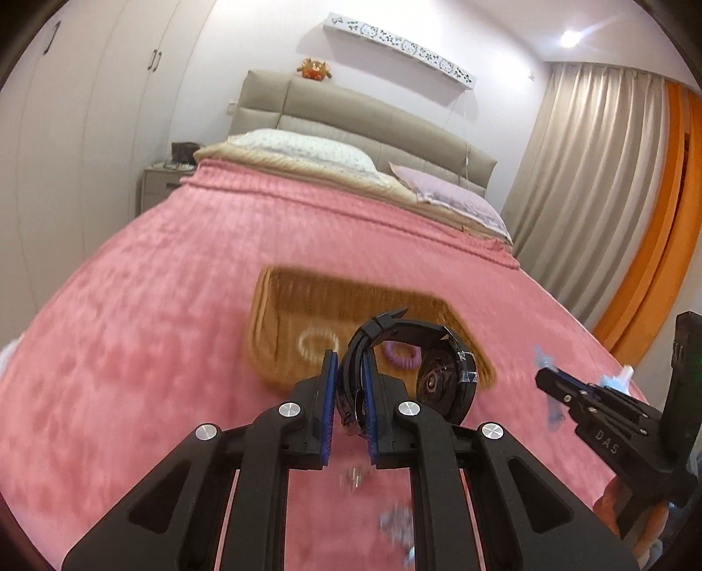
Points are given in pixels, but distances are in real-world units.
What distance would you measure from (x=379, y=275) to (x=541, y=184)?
213.8 cm

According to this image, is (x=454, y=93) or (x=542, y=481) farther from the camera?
(x=454, y=93)

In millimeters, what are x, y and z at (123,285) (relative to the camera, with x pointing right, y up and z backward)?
(-322, 7, -279)

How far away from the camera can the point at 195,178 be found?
779 millimetres

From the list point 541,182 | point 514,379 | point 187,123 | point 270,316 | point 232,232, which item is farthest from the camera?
point 541,182

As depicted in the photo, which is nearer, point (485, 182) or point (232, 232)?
point (232, 232)

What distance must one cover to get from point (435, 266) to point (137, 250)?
0.739 m

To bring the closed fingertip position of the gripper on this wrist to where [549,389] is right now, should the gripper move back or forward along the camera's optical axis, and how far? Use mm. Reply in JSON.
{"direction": "forward", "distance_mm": 26}

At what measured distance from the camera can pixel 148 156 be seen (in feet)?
3.868

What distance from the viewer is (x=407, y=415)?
7.1 cm

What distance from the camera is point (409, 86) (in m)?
1.502

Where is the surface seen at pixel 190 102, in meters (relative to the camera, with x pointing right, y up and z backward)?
(-1.104, 1.291, -1.266)

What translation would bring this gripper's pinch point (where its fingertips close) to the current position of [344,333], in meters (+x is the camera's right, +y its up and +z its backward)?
(-0.009, -0.021, -0.224)

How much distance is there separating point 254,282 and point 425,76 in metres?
2.010

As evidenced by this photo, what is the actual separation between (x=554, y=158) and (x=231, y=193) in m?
2.348

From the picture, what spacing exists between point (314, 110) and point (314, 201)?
89.5cm

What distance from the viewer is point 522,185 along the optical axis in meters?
1.950

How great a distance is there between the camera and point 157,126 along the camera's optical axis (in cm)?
113.8

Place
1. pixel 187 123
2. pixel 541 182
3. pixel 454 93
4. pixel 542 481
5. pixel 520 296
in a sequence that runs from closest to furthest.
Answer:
pixel 542 481
pixel 520 296
pixel 187 123
pixel 454 93
pixel 541 182

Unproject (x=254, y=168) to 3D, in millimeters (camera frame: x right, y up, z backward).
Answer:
(-388, 491, -954)

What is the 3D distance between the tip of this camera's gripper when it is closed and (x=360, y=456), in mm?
149

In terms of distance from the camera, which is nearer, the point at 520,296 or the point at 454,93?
the point at 520,296

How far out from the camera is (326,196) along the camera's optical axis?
1.003 metres

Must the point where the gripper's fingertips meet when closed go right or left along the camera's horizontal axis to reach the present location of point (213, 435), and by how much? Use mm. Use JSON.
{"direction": "left", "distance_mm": 37}

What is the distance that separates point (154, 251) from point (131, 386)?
0.279 m

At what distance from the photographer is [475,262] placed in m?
1.012

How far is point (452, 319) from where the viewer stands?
0.388m
